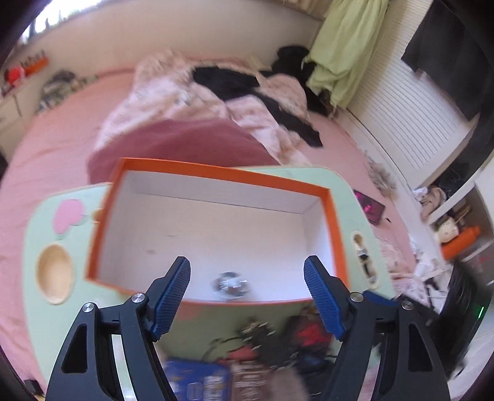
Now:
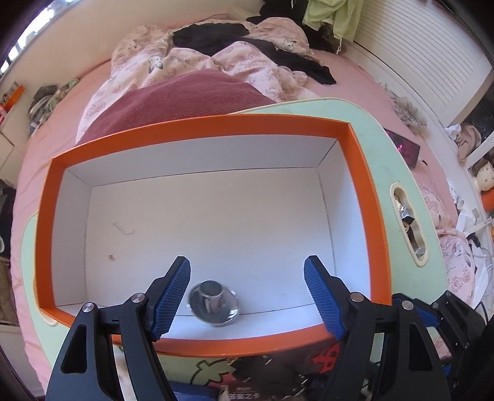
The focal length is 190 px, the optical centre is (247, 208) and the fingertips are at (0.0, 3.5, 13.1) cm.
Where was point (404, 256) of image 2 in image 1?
[360, 280]
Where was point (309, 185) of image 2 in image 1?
[296, 226]
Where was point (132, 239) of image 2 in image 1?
[170, 241]
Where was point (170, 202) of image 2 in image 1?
[204, 222]
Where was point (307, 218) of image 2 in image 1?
[294, 246]
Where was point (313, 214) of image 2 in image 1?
[297, 246]
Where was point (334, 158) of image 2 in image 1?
[316, 210]
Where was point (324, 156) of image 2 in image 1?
[309, 207]
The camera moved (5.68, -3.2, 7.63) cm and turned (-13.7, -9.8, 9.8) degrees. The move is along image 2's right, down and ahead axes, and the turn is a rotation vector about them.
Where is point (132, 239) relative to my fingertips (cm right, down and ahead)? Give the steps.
Same point in image 1: (170, 241)
Lens distortion: too large to triangulate
Estimated depth ≈ 15.1 cm
Right of the camera ≈ -10.6 cm
Down from the camera ≈ 2.8 cm
From the fingertips = (right, down, depth) − fingertips = (-10.6, 2.8, 15.1) − (0.0, 3.5, 13.1) = (-10.6, -0.7, 2.0) cm
Would closing now pinch that exact spot? no
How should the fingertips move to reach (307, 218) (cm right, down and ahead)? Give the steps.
Same point in image 1: (294, 246)
Lens distortion: small
Without the rotation = (294, 246) rotated by (13.7, 9.8, -9.8) degrees = (332, 189)
Disparity in y = 189 − 218 = -29 px
Pixels from centre = 189 − 208 = -19 px
Depth = (focal length × move down − pixels from centre × move ahead) / disparity = (190 × (-3.2) − (-19) × 7.63) / (-29) = (-608 − (-144.97)) / (-29) = -463.03 / (-29) = 16.0 cm
Right of the camera ≈ 5.3 cm
Down from the camera ≈ 0.9 cm
From the fingertips = (right, down, depth) − fingertips = (5.3, 0.9, 16.0) − (0.0, 3.5, 13.1) = (5.3, -2.6, 2.9) cm
Would closing now pinch that exact spot? no
